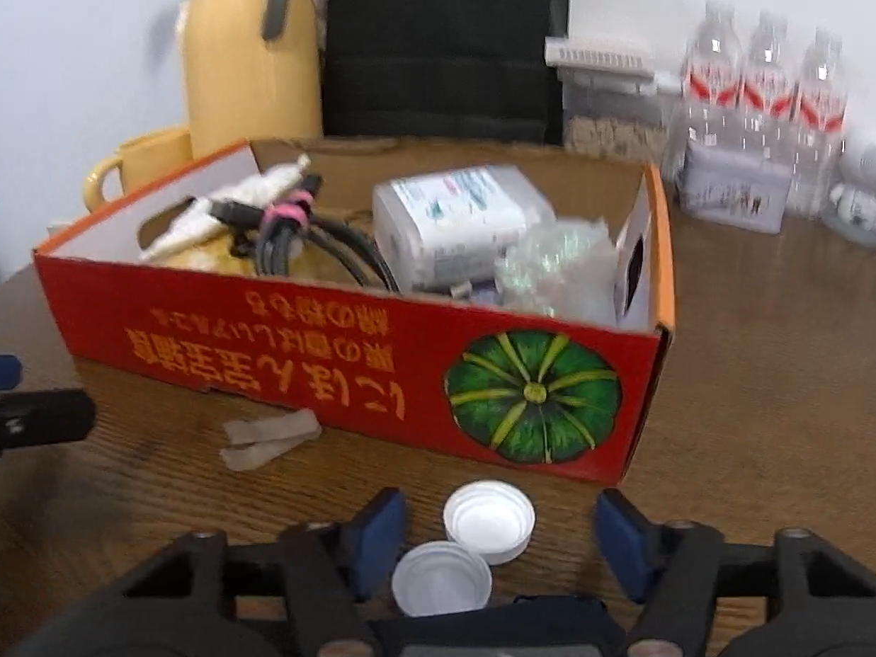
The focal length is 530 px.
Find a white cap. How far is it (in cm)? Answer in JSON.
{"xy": [487, 517], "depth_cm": 16.8}
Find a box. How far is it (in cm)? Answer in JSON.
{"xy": [440, 373], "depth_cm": 17.6}
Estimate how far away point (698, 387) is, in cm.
25.0
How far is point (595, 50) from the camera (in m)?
0.39
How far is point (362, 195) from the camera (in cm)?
38.6
